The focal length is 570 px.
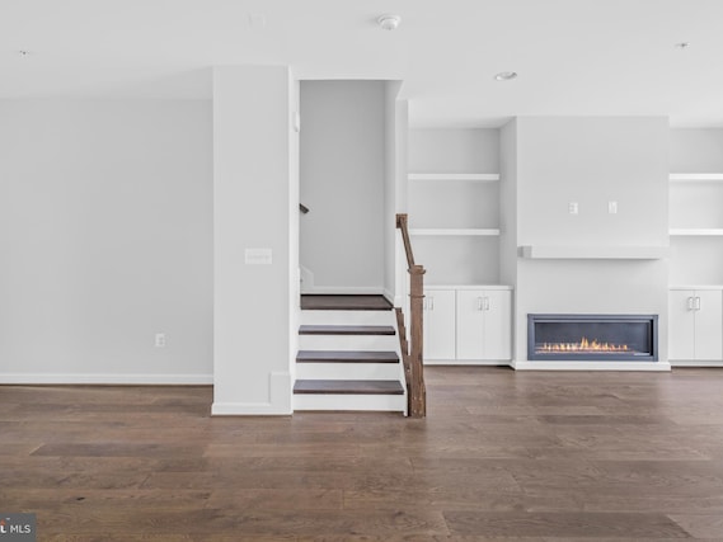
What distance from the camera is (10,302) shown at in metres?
5.18

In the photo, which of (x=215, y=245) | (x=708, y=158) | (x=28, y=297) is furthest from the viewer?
(x=708, y=158)

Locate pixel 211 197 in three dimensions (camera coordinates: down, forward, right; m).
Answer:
(-0.66, 5.16, -1.35)

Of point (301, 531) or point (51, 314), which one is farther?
point (51, 314)

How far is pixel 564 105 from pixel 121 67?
3.95 meters

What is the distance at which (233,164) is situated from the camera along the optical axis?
4168 mm

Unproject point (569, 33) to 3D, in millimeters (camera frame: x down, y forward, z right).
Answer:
(-1508, 3663, 1322)

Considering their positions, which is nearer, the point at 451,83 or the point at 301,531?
the point at 301,531

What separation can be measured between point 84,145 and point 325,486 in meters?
3.92

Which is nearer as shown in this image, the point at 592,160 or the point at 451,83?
the point at 451,83

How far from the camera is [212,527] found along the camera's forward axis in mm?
2465

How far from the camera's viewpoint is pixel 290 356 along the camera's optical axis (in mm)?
4283

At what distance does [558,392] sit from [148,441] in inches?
131

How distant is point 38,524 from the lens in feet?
8.12

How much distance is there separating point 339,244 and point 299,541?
452cm

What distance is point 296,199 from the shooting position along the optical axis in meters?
4.87

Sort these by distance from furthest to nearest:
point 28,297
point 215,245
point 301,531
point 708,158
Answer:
point 708,158 → point 28,297 → point 215,245 → point 301,531

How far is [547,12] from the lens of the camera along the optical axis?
131 inches

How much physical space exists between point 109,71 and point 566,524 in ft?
13.9

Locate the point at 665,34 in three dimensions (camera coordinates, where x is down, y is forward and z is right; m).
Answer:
(-1.50, 3.68, 1.93)

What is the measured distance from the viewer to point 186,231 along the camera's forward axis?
5176 millimetres

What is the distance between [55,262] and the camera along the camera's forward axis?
204 inches

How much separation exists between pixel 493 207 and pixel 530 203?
664mm
